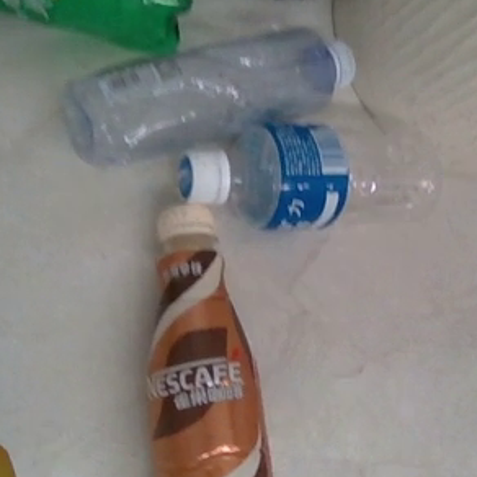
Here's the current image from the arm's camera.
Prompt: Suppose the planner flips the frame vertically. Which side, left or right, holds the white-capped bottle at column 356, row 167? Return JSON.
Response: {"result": "right"}

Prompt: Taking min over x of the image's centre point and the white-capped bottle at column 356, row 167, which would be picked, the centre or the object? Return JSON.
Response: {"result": "the centre"}

